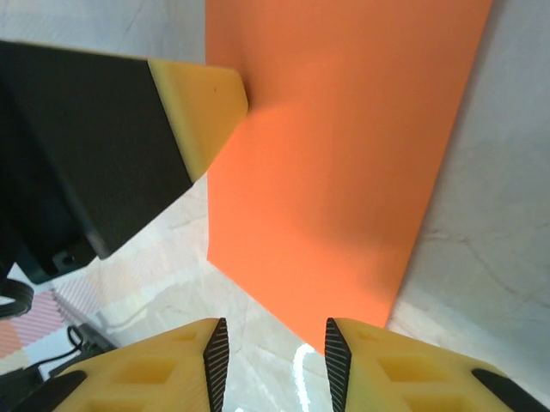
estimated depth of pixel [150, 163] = 4 inches
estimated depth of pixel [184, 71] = 4 inches
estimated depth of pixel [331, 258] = 5 inches
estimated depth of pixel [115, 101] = 3 inches
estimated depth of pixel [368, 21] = 3 inches
